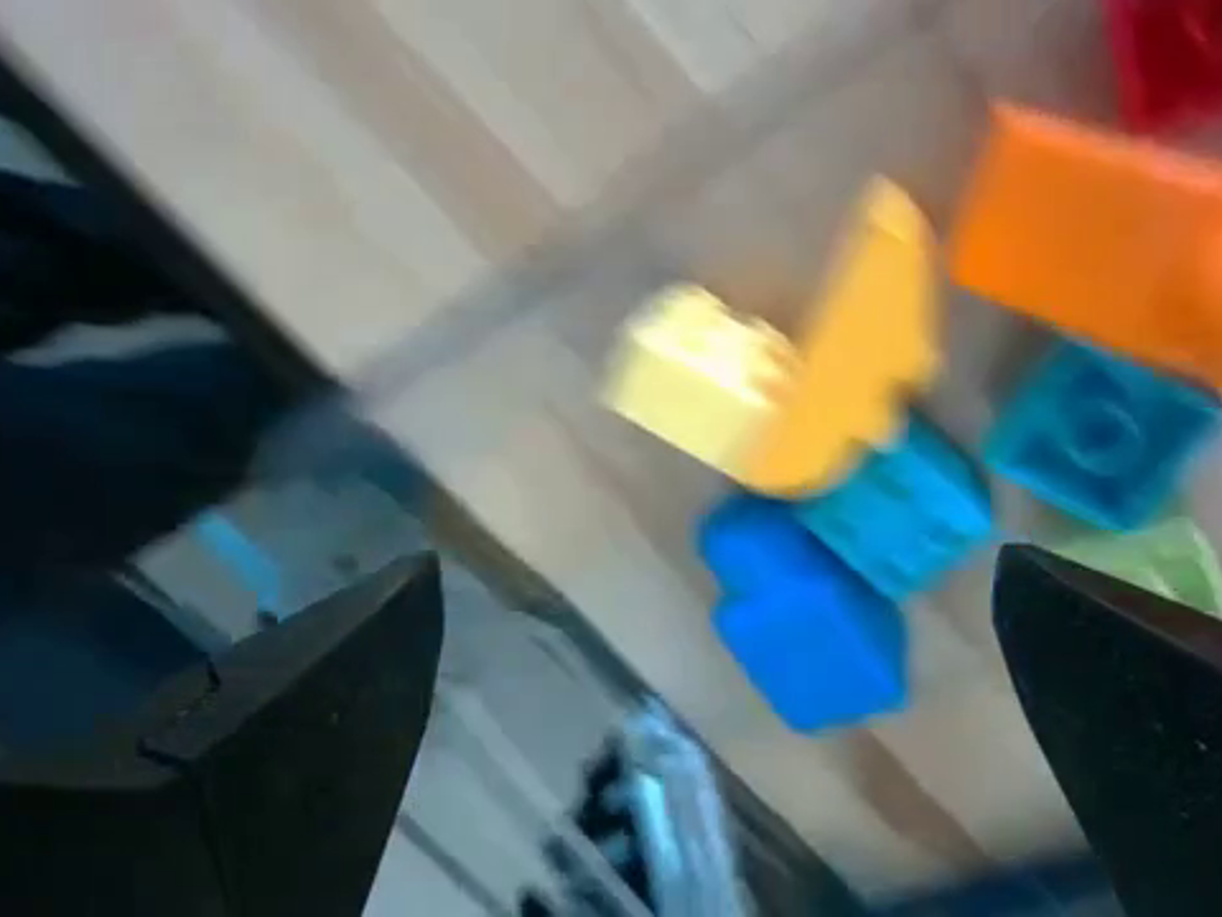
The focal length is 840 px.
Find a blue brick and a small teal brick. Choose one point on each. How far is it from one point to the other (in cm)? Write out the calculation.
Blue brick: pixel (1103, 431), depth ≈ 15.8 cm
Small teal brick: pixel (905, 518), depth ≈ 18.2 cm
Difference across the image ≈ 3.6 cm
Depth difference = 18.2 - 15.8 = 2.4 cm
Total distance = √(difference across the image² + depth difference²) = √(3.6² + 2.4²) = 4.3 cm
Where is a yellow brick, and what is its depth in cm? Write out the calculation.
Position in the image: (701, 370)
Edge pixels: (623, 331), (772, 415)
Span in pixels = √((772 - 623)² + (415 - 331)²) = 171 px
Physical span ≈ 3.6 cm
Depth = focal length × physical span / span in pixels = 840 × 3.6 / 171 = 17.7 cm
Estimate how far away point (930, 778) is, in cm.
25.0
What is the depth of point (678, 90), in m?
0.182
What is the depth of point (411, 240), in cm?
22.2
